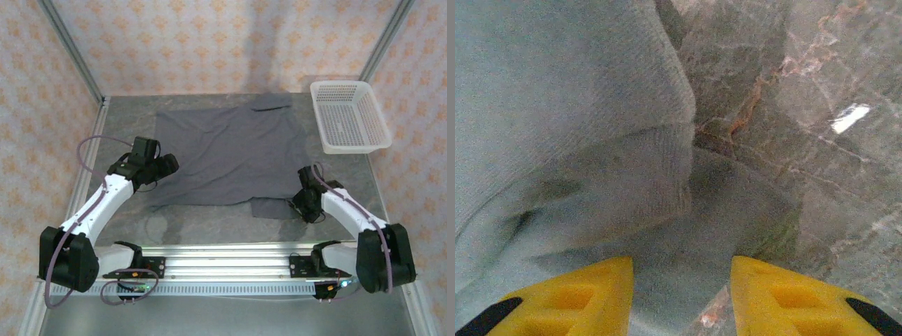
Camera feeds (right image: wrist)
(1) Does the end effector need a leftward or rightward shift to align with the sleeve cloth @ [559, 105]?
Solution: Left, judging by the image.
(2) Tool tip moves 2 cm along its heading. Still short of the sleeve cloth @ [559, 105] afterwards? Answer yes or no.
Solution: no
